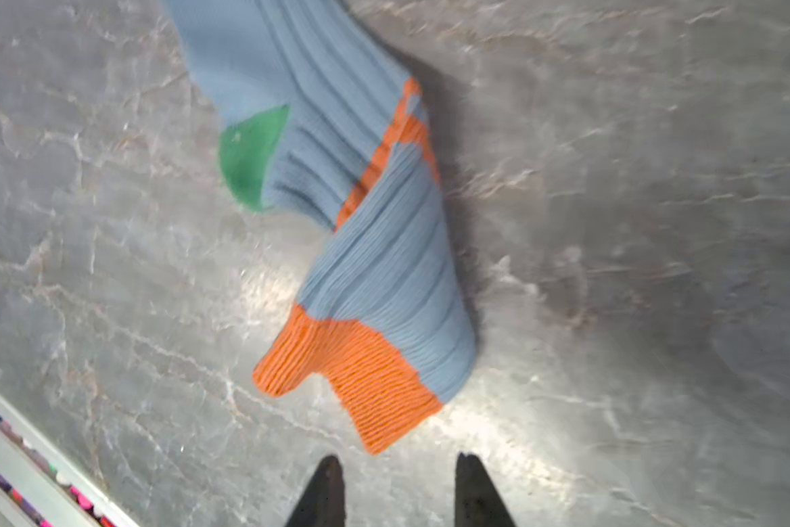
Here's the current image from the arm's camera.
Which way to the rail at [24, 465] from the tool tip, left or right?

left

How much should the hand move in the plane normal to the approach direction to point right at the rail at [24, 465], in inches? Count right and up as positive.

-8.3, -5.5

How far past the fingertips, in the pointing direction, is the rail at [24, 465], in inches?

4.4

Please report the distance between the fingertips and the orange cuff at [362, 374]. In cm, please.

8.3

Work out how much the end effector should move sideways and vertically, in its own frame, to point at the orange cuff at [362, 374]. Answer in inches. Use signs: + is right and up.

-0.5, -1.5

